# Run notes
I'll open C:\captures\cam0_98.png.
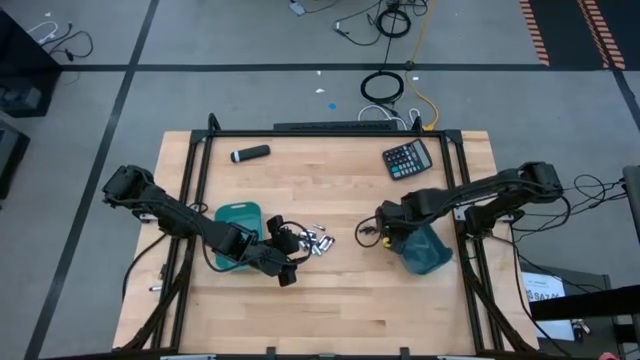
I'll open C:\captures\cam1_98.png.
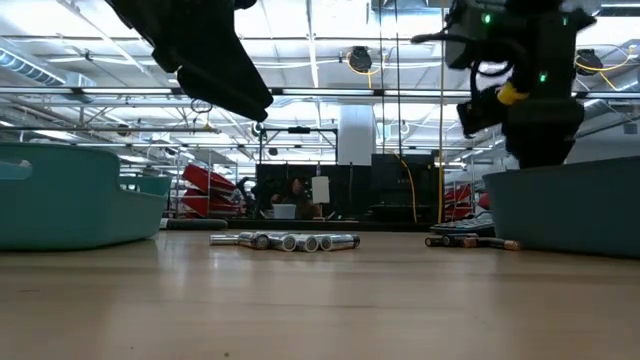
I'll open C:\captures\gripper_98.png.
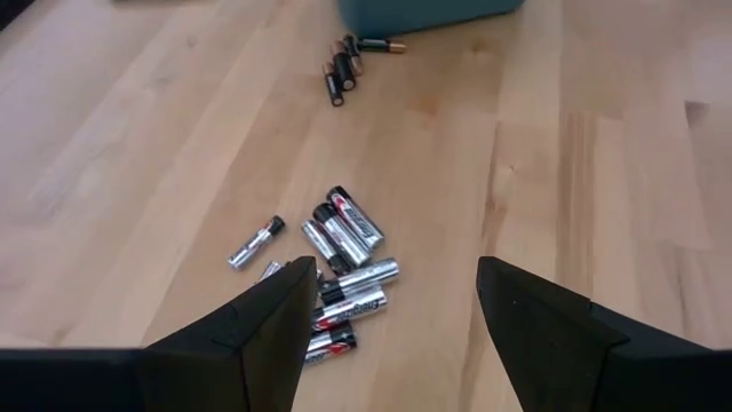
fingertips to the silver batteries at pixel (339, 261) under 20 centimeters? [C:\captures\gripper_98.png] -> yep
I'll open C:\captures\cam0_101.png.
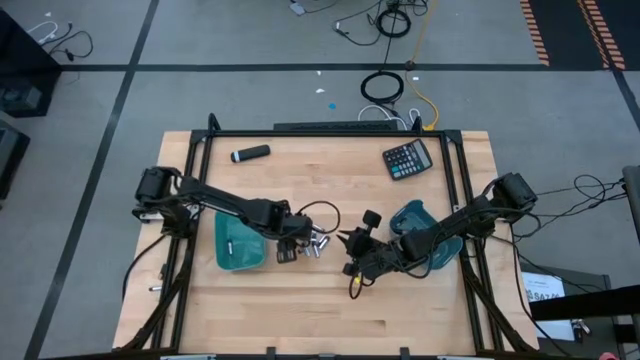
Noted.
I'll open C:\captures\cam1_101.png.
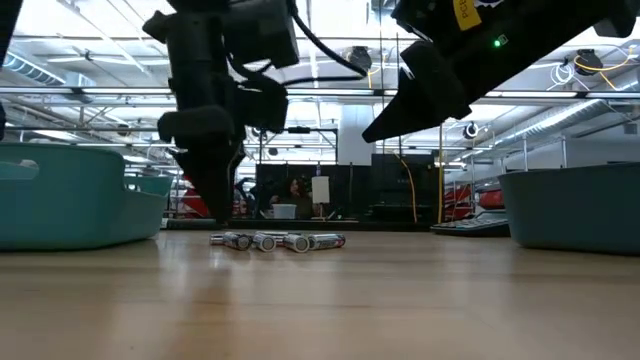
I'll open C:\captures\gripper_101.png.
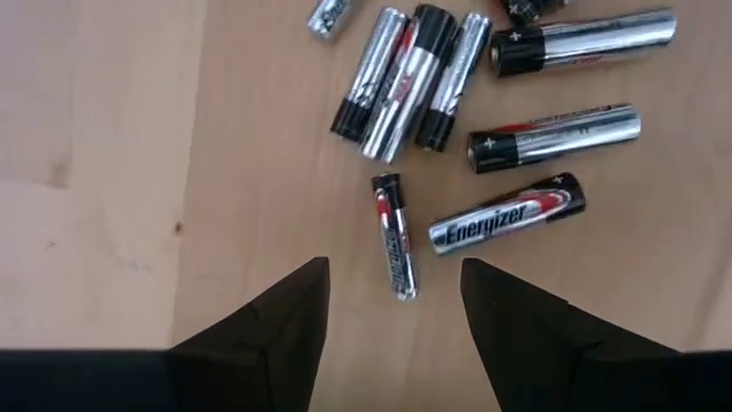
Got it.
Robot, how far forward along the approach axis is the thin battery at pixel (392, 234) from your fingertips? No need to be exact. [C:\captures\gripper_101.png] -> about 2 centimeters
